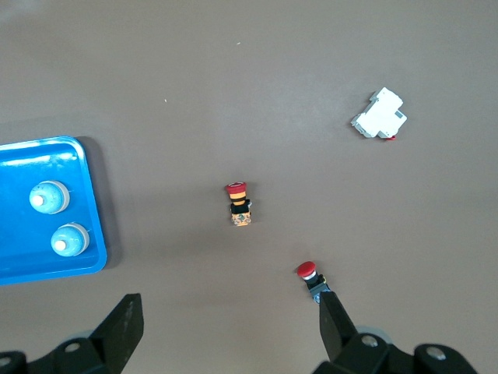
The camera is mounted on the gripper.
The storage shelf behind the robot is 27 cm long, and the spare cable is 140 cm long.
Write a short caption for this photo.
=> Small toys and a tray on a grey surface
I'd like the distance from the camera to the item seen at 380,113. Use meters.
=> About 0.513 m
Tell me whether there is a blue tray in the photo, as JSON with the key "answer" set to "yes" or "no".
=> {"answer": "yes"}
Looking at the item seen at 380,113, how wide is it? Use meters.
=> About 0.086 m
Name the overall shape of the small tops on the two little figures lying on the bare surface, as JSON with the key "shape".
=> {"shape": "round"}
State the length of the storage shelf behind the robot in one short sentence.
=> The storage shelf is 27 cm long.
